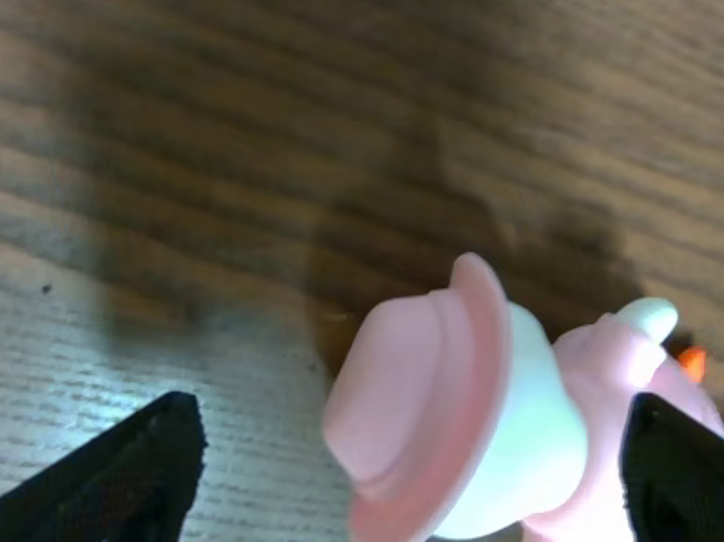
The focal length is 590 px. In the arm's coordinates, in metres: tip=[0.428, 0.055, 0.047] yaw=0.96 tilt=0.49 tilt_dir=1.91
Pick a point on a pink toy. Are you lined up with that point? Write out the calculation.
Pink toy: pixel (476, 416)
Where the gripper would land: (360, 375)
Offset right in the picture ≈ 0.016 m
Offset up in the picture ≈ -0.002 m
Picture right, in the arm's axes = (cos(yaw), sin(yaw)) = (cos(0.96), sin(0.96)) = (0.574, 0.819)
Picture up, in the arm's axes = (-sin(yaw), cos(yaw)) = (-0.819, 0.574)
Move = offset right · picture right + offset up · picture up = 0.016 · (0.574, 0.819) + (-0.002) · (-0.819, 0.574) = (0.011, 0.012) m
Target = tip + move = (0.428, 0.055) + (0.011, 0.012) = (0.439, 0.067) m
Length of the move = √(0.011² + 0.012²) = 0.016 m
Lined up (within 0.02 m)? 0.016 < 0.02, so yes
